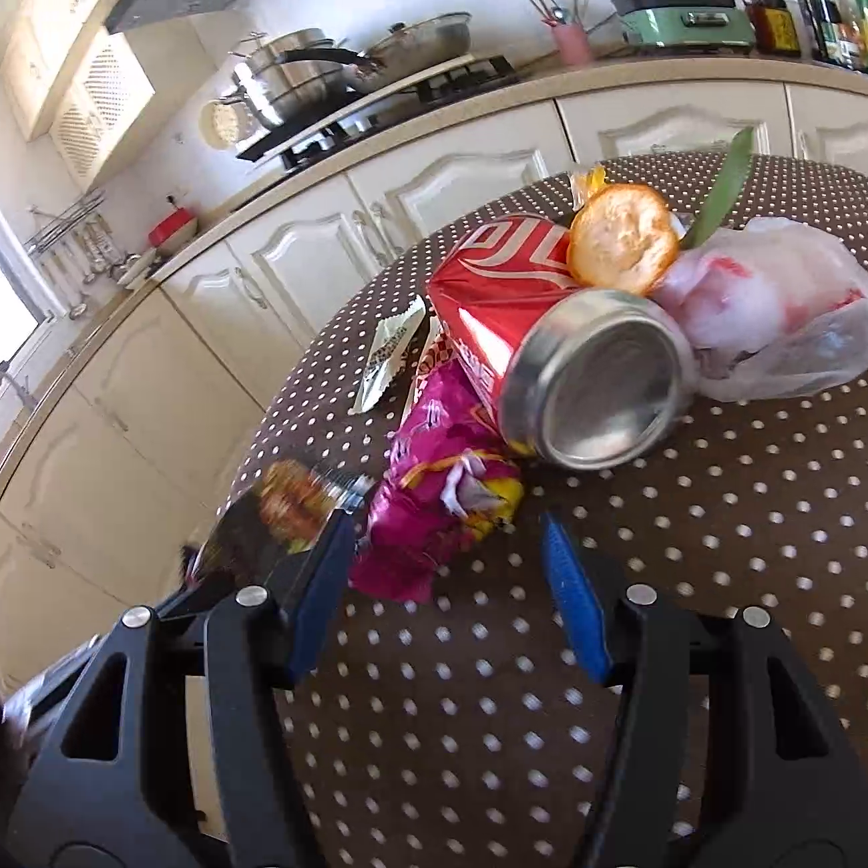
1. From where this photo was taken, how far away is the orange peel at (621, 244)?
5.1 inches.
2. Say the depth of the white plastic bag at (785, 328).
3.9 inches.
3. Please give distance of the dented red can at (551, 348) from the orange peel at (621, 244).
2.6 inches.
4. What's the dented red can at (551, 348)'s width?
1.8 inches.
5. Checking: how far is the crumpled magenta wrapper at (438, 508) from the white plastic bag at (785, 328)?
5.0 inches.
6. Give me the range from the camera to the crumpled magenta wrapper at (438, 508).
4.5 inches.
